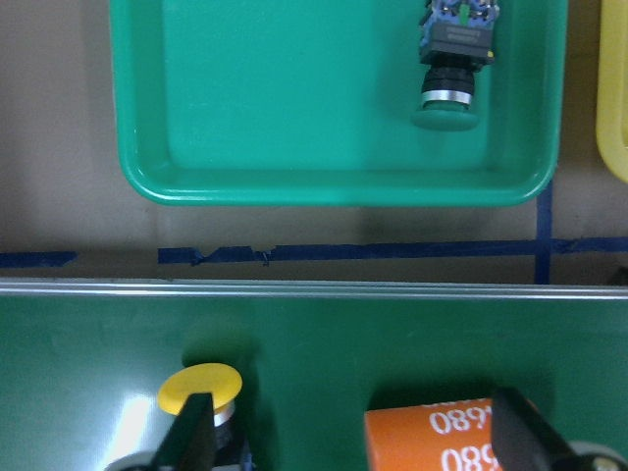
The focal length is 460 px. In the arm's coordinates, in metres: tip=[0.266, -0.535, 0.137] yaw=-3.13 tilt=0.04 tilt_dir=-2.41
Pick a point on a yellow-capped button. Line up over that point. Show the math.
Yellow-capped button: pixel (217, 378)
Spot straight below the gripper: (335, 337)
Offset right in the picture ≈ -0.058 m
Offset up in the picture ≈ -0.015 m
Picture right, in the arm's axes = (cos(yaw), sin(yaw)) = (cos(-3.13), sin(-3.13)) = (-1.000, -0.012)
Picture up, in the arm's axes = (-sin(yaw), cos(yaw)) = (0.012, -1.000)
Move = offset right × picture right + offset up × picture up = -0.058 × (-1.000, -0.012) + (-0.015) × (0.012, -1.000) = (0.058, 0.016) m
Goal = tip + move = (0.266, -0.535) + (0.058, 0.016) = (0.324, -0.519) m
Length of the move = √(0.058² + 0.016²) = 0.060 m
Lined up to begin with (within 0.02 m)? 0.060 ≥ 0.02, so no
